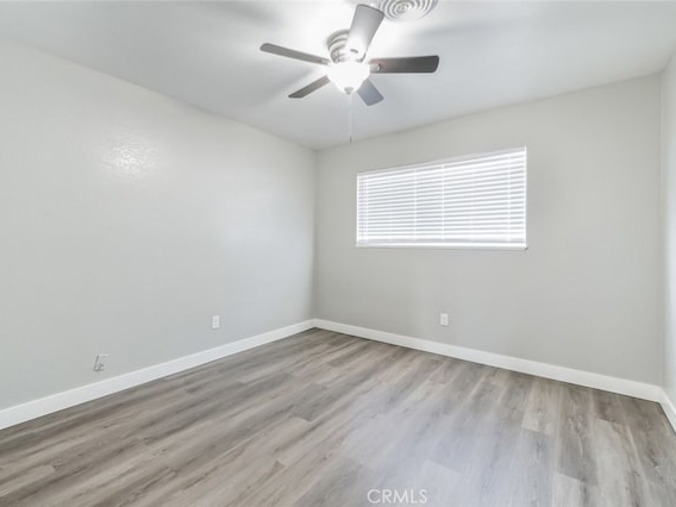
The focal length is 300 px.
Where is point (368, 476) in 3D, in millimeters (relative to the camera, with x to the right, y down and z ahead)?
(151, 1150, 1570)

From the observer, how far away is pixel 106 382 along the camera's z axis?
2358mm

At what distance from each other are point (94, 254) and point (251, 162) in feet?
5.95

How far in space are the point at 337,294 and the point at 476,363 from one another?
186 cm

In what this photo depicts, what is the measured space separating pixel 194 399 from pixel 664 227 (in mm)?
3752

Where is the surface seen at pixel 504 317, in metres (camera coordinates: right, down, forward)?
(1.59, 0.62, 2.99)

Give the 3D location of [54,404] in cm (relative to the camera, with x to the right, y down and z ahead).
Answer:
(-202, 107, 209)

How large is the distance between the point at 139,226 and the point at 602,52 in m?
3.71

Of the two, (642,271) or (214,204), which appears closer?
(642,271)

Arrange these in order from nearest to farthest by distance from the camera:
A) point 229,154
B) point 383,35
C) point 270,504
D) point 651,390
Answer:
point 270,504, point 383,35, point 651,390, point 229,154

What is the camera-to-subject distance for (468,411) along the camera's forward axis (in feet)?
7.29

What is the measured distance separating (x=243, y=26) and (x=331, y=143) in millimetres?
2246

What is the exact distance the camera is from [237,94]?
2680mm

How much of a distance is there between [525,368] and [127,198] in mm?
3817

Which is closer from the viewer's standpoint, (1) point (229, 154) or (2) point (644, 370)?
(2) point (644, 370)

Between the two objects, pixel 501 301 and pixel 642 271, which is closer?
pixel 642 271

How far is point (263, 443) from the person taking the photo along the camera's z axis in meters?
1.81

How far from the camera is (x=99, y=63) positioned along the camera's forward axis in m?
2.19

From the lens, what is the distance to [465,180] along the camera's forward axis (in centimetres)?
321

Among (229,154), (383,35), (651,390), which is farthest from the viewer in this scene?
(229,154)

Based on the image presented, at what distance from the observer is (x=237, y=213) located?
3326 millimetres

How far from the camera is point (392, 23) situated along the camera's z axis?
5.87 ft

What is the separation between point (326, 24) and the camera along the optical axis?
1814mm
